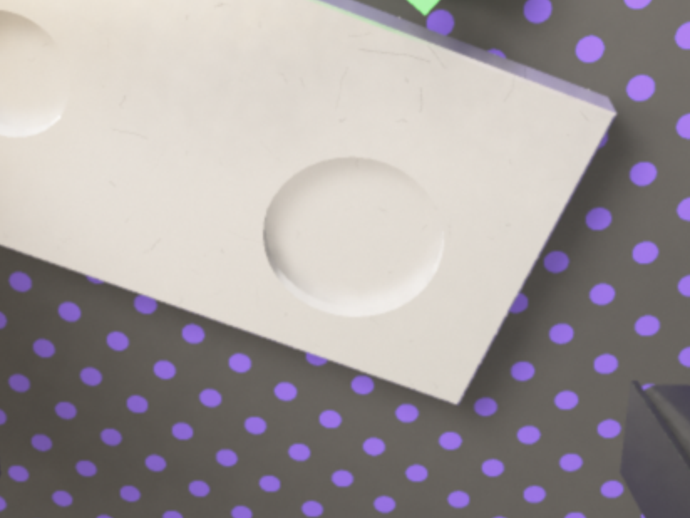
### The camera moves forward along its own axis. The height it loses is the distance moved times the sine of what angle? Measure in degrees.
about 60°

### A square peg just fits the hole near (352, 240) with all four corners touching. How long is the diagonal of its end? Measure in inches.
about 1.3in

